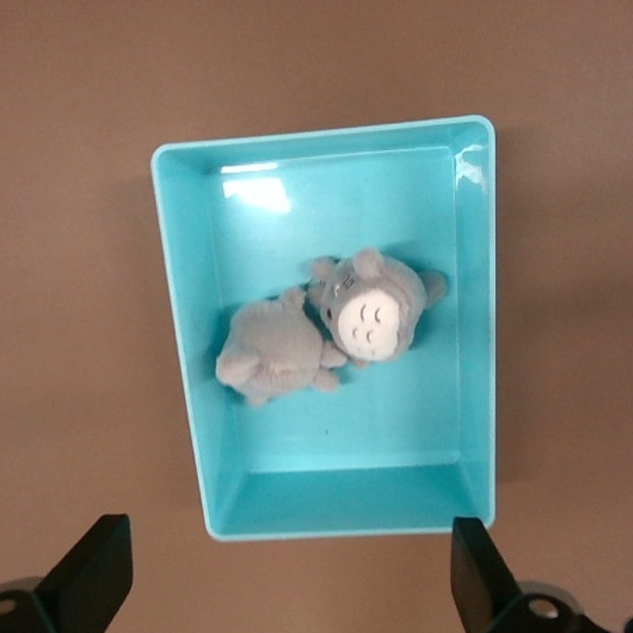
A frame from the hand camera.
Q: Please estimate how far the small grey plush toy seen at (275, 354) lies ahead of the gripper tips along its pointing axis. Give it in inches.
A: 11in along the approach axis.
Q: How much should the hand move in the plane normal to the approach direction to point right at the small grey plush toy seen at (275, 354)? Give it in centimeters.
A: Go 3cm left and 3cm up.
